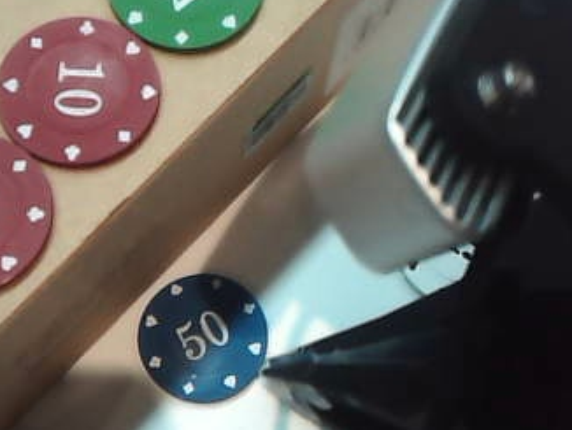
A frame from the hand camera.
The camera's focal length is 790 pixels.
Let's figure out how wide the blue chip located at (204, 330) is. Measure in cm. 3.7 cm
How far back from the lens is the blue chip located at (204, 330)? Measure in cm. 23.6 cm
